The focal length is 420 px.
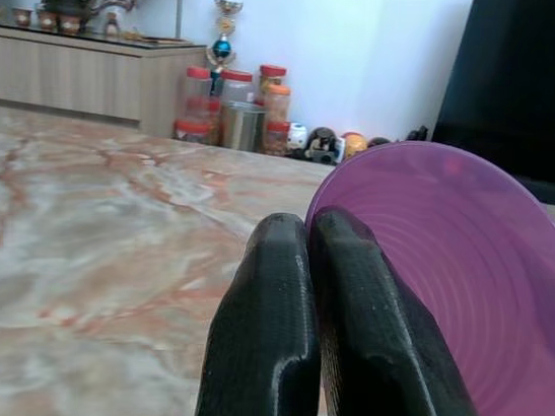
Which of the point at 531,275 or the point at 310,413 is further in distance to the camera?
the point at 531,275

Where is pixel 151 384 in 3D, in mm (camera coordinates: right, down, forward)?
(-89, 124, 293)

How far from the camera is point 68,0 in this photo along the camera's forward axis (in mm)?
1019

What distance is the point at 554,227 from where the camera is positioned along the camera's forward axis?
11.0cm

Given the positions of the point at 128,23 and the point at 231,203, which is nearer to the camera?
the point at 231,203

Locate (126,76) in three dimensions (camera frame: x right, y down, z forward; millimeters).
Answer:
(-355, -309, 963)

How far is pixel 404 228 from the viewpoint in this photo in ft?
0.427

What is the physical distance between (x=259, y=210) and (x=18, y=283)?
0.315 meters

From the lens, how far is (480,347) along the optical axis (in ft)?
0.380

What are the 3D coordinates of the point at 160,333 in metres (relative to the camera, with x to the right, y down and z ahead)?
(-0.096, 0.103, 0.342)

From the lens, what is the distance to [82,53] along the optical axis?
94.9 cm

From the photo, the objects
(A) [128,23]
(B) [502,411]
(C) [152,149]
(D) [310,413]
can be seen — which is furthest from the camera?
(A) [128,23]

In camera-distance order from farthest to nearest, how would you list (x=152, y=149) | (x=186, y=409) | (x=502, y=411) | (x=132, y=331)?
(x=152, y=149), (x=132, y=331), (x=186, y=409), (x=502, y=411)

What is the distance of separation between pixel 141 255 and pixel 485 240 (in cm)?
38.8

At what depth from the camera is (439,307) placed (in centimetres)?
13.0

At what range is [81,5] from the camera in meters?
1.037

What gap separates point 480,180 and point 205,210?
487 millimetres

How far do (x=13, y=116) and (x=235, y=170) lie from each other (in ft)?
2.204

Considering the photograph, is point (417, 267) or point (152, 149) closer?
point (417, 267)

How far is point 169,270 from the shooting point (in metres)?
0.427

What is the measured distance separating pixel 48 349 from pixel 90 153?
48.7 centimetres

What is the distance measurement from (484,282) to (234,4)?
1463 mm

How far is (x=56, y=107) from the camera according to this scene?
1009mm
